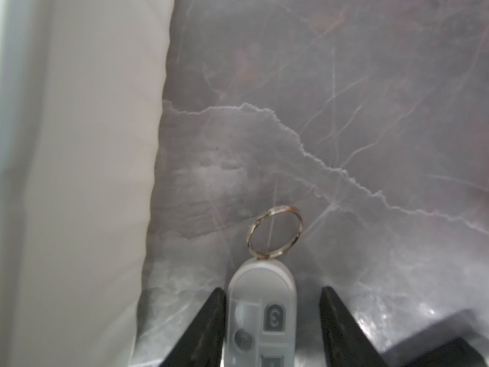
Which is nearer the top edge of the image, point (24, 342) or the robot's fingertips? the robot's fingertips
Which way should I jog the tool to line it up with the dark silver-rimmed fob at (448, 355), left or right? right
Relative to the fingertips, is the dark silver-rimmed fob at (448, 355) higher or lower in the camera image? lower
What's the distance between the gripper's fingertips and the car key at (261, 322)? 1.4cm
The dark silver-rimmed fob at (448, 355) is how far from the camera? 8.4cm
